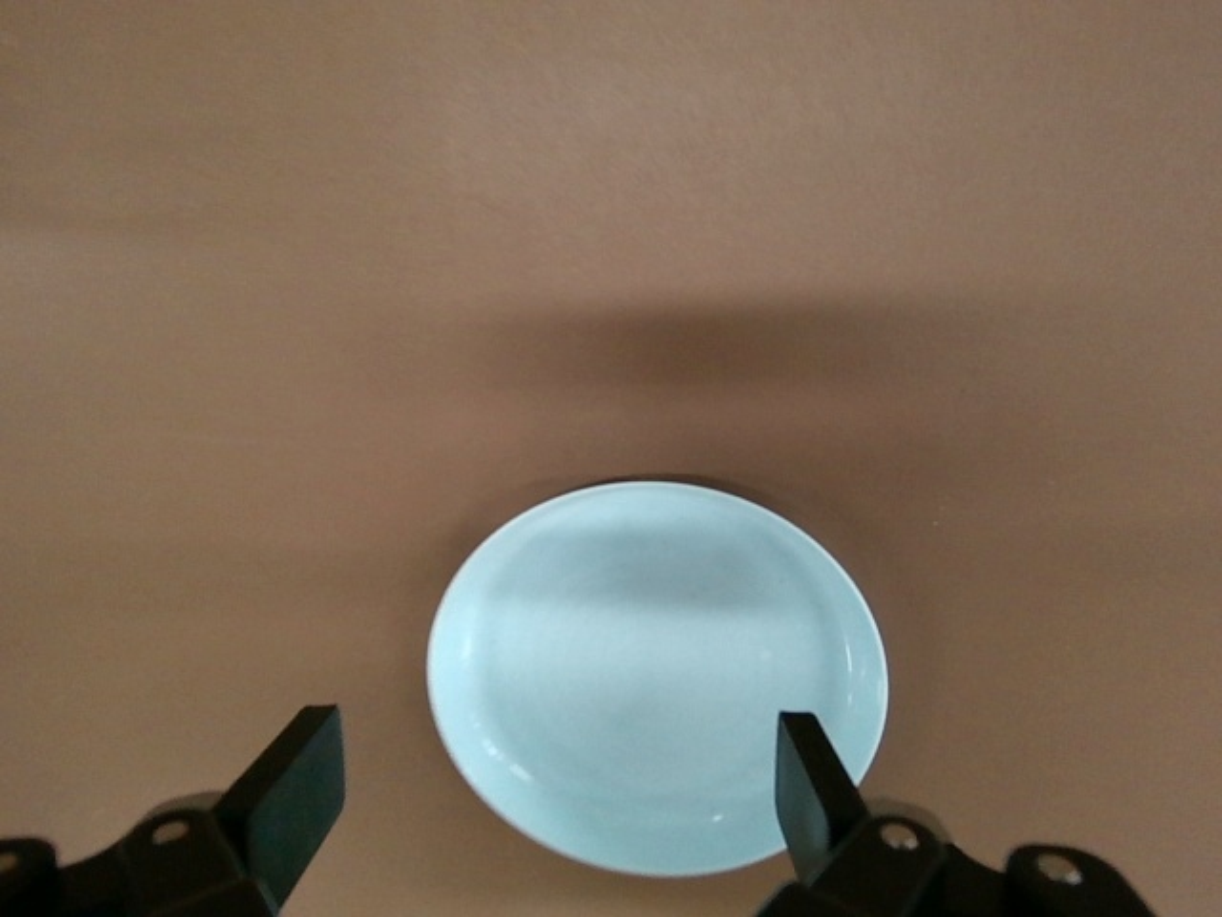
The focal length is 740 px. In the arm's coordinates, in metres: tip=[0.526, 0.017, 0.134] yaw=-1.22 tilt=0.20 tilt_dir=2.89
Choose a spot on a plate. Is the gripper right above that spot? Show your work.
Plate: at (621, 644)
Spot straight below the gripper: (623, 519)
Error right in the picture ≈ -0.002 m
Error up in the picture ≈ -0.057 m
Picture right, in the arm's axes = (cos(yaw), sin(yaw)) = (cos(-1.22), sin(-1.22)) = (0.344, -0.939)
Picture up, in the arm's axes = (-sin(yaw), cos(yaw)) = (0.939, 0.344)
Move = error right × picture right + error up × picture up = -0.002 × (0.344, -0.939) + (-0.057) × (0.939, 0.344) = (-0.054, -0.018) m
New position = tip + move = (0.526, 0.017) + (-0.054, -0.018) = (0.472, -0.001) m
Length of the move = √((-0.054)² + (-0.018)²) = 0.057 m
Lined up (within 0.02 m)? 0.057 ≥ 0.02, so no
